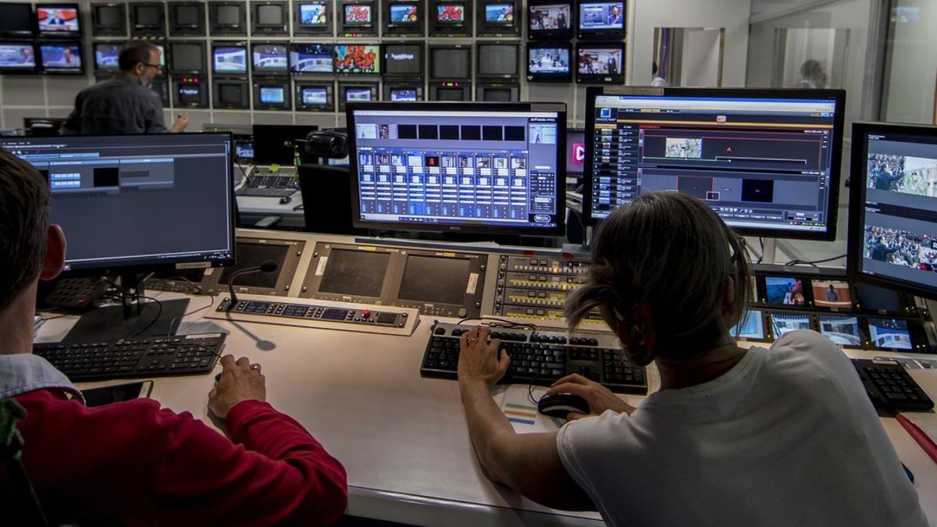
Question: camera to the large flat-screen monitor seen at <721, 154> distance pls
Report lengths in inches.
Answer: 85.2 in.

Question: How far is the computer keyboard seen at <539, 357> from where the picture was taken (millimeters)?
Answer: 1988 mm.

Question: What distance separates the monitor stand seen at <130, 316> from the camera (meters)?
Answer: 2.251 m.

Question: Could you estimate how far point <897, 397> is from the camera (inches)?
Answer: 72.9 in.

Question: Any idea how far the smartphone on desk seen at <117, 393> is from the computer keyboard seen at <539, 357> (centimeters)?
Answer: 77.4 cm.

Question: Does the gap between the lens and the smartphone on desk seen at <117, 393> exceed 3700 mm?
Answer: No.

